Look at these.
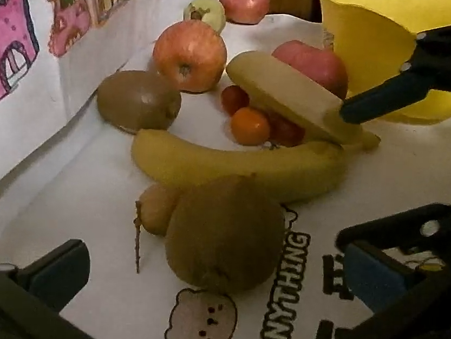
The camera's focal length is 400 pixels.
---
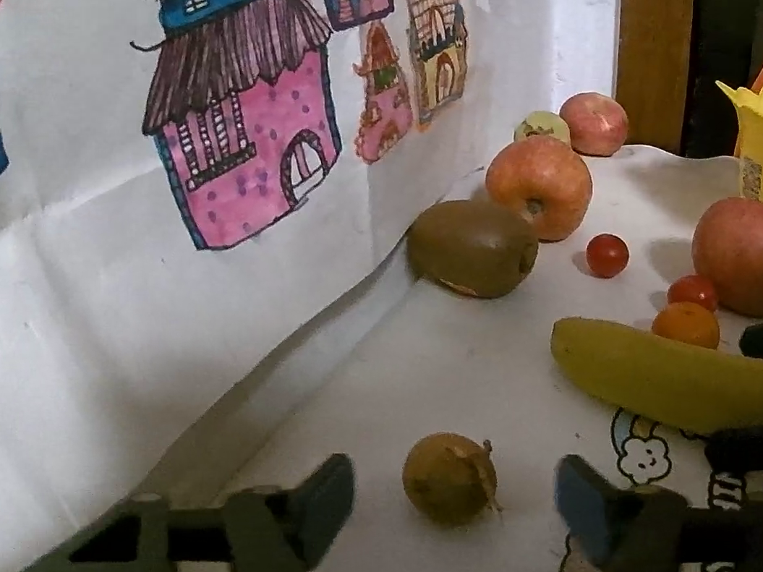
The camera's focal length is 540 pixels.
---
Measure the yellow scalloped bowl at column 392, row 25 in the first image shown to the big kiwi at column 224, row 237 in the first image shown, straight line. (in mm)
about 204 mm
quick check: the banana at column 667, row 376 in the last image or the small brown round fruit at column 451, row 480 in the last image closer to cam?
the small brown round fruit
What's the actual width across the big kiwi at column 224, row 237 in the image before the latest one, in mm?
about 56 mm
